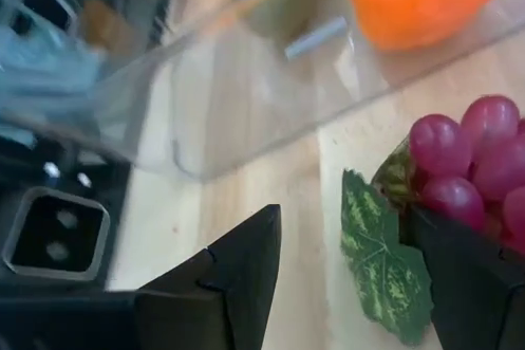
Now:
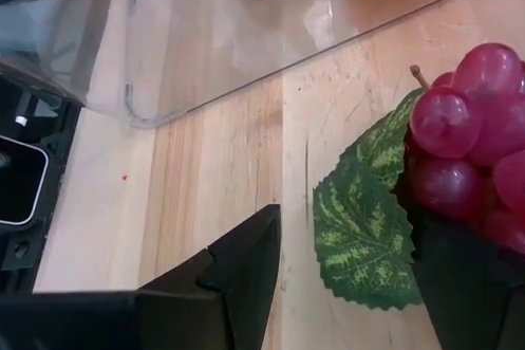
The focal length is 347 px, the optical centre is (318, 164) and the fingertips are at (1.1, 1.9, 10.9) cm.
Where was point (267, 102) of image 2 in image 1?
[305, 155]
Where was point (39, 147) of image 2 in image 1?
[98, 201]
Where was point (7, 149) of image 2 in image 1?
[73, 208]
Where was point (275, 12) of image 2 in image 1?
[308, 69]
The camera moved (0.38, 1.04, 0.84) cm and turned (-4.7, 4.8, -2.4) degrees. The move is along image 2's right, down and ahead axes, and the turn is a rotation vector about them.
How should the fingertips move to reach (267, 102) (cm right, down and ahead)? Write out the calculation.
Same point in image 1: (305, 155)
Lens distortion: small
Without the rotation = (305, 155) rotated by (4.7, -4.8, 2.4) degrees = (277, 125)
Shift in y = 125 - 102 = 23 px
Pixels from centre = 125 - 164 = -39 px
Depth = (focal length * move down - pixels from centre * move ahead) / shift = (347 * 1.04 - (-39) * 0.84) / 23 = (360.88 - (-32.76)) / 23 = 393.64 / 23 = 17.1 cm
Right of the camera = (x - centre x) * depth / focal length = (267 - 318) * 17.1 / 347 = -2.5 cm
Down from the camera = (y - centre y) * depth / focal length = (102 - 164) * 17.1 / 347 = -3.1 cm
From the fingertips = (right, down, depth) - fingertips = (-2.5, -3.1, 17.1) - (1.1, 1.9, 10.9) = (-3.6, -5.0, 6.2) cm
Is that point where the fingertips would close? no
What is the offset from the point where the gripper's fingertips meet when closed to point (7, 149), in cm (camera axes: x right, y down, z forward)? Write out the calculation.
Same point in image 1: (73, 208)
Lens distortion: small
Without the rotation = (73, 208) rotated by (4.7, -4.8, 2.4) degrees = (27, 170)
Shift in y = 170 - 149 = 21 px
Pixels from centre = 170 - 164 = 6 px
Depth = (focal length * move down - pixels from centre * move ahead) / shift = (347 * 1.04 - 6 * 0.84) / 21 = (360.88 - 5.04) / 21 = 355.84 / 21 = 16.9 cm
Right of the camera: about -15.3 cm
Down from the camera: about -0.7 cm
From the fingertips = (right, down, depth) - fingertips = (-15.3, -0.7, 16.9) - (1.1, 1.9, 10.9) = (-16.4, -2.6, 6.0) cm
Is that point where the fingertips would close? no
